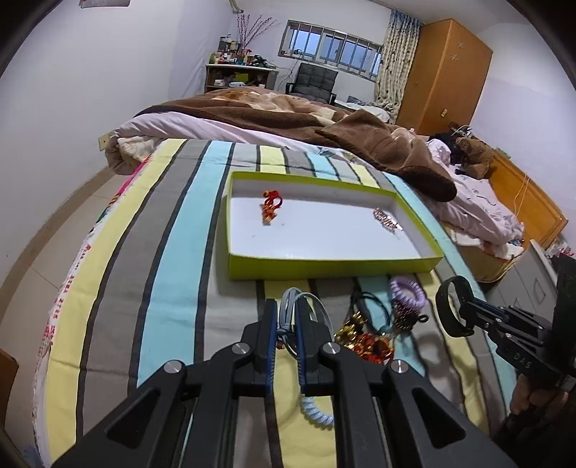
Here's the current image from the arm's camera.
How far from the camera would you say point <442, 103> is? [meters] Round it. 1.32 meters.
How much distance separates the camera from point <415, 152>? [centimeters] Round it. Somewhere near 59 centimeters.
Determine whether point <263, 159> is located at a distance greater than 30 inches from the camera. No.
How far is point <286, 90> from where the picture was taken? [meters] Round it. About 1.92 meters from the camera.
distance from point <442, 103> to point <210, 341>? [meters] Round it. Somewhere around 2.38 meters.
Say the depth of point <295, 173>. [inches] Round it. About 15 inches from the camera.
